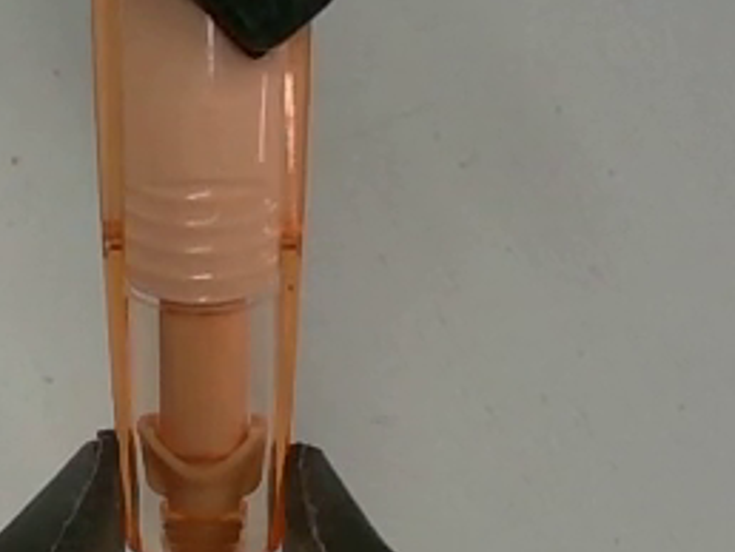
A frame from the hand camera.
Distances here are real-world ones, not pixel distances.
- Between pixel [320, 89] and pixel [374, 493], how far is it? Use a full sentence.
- Between pixel [374, 493] and pixel [320, 89], the distance is 18.1 centimeters.
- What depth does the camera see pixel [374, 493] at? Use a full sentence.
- The estimated depth of pixel [374, 493] from the camera is 38.3 centimeters.
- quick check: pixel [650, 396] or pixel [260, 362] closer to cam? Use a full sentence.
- Of pixel [650, 396] and pixel [260, 362], nearest the camera position is pixel [260, 362].
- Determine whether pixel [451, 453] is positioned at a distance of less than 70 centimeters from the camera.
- yes
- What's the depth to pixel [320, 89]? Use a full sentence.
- Looking through the camera, pixel [320, 89] is about 47.7 centimeters away.
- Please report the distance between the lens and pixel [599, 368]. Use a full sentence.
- The z-distance from the camera to pixel [599, 368] is 43.6 centimeters.
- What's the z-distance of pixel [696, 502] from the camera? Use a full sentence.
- The z-distance from the camera to pixel [696, 502] is 41.5 centimeters.
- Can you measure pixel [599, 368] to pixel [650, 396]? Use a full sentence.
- The direct distance between pixel [599, 368] and pixel [650, 396] works out to 2.2 centimeters.
